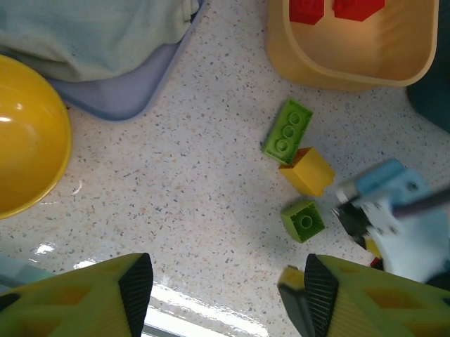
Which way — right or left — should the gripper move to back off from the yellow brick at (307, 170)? Left
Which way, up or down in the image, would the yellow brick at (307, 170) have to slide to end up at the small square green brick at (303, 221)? Down
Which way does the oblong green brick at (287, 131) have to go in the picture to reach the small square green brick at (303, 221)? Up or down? Down
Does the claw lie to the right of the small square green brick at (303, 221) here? No
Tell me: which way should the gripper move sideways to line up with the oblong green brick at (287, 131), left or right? Right
